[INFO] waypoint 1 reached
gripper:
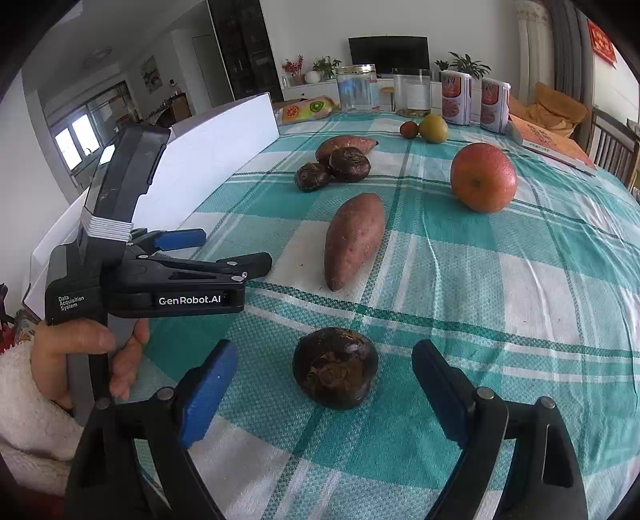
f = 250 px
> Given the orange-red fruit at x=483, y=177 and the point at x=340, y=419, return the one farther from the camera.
The orange-red fruit at x=483, y=177.
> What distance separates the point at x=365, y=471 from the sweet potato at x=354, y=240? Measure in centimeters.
Roughly 13.8cm.
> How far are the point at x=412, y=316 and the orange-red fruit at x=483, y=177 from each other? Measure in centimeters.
Roughly 13.8cm.
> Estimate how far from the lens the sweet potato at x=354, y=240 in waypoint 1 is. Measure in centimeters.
Roughly 16.1cm.
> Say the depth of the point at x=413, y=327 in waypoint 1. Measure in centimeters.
Roughly 14.0cm.
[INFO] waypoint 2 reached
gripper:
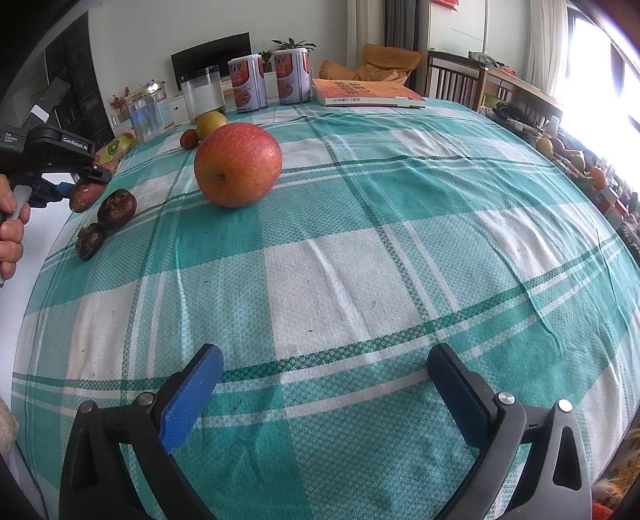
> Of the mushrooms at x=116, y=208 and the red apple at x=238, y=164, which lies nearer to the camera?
The red apple.
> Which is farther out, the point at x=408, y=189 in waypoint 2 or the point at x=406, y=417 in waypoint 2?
The point at x=408, y=189 in waypoint 2.
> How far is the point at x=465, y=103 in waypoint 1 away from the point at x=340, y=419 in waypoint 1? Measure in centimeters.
Roughly 54.9cm.
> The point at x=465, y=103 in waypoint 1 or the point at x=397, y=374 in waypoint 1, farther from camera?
The point at x=465, y=103 in waypoint 1.
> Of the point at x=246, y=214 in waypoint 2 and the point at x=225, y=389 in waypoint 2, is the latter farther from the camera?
No.
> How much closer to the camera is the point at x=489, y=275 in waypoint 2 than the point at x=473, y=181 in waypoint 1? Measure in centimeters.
3.8cm.
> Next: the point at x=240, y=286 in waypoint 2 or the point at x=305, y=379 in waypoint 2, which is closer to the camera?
The point at x=305, y=379 in waypoint 2.
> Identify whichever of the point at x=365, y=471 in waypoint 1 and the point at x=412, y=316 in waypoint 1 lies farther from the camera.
The point at x=412, y=316 in waypoint 1.
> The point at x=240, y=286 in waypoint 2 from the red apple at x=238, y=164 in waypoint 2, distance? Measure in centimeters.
Roughly 8.2cm.
